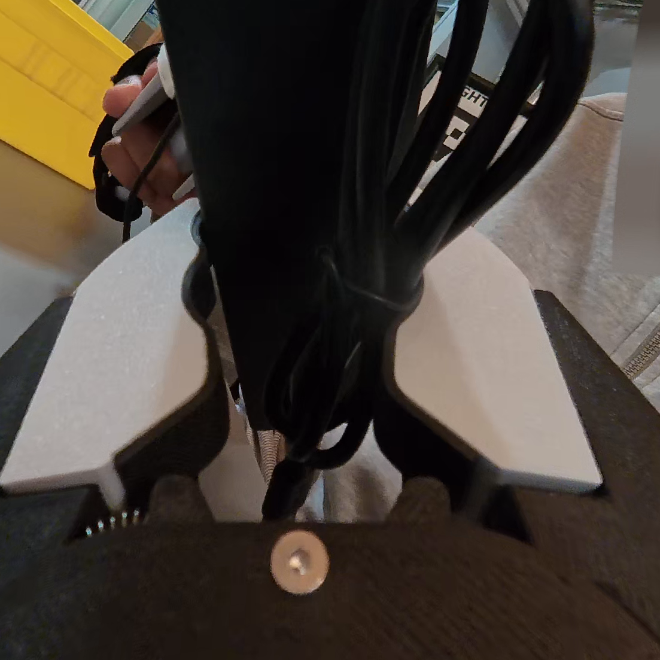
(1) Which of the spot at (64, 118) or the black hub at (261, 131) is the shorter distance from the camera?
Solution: The black hub at (261, 131) is in front.
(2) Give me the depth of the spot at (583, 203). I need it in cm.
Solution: 35cm or so.
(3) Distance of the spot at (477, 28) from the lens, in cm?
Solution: Somewhere near 7cm.
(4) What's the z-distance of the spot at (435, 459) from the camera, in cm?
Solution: I'd estimate 7cm.
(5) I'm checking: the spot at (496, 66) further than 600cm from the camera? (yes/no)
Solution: No
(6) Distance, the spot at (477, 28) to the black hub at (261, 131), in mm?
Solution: Estimated: 42mm.
